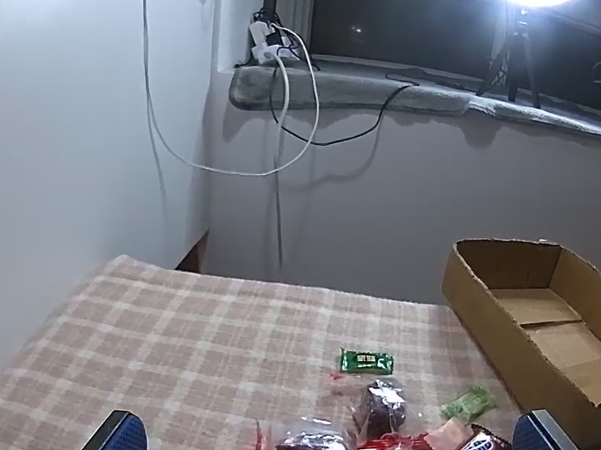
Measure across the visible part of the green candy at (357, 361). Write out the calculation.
Physical size ≈ 4.7 cm
Edge pixels: (337, 360), (393, 364)
Apparent size = sqrt((393 - 337)^2 + (364 - 360)^2) = 56 px
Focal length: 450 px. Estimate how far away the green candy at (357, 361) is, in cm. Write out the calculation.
Distance from the camera = focal length * physical size / apparent size = 450 * 4.7 / 56 = 37.8 cm
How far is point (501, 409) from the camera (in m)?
0.335
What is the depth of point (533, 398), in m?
0.313
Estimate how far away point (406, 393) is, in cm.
34.5
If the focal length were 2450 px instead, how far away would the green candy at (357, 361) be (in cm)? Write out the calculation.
Distance from the camera = focal length * physical size / apparent size = 2450 * 4.7 / 56 = 205.6 cm
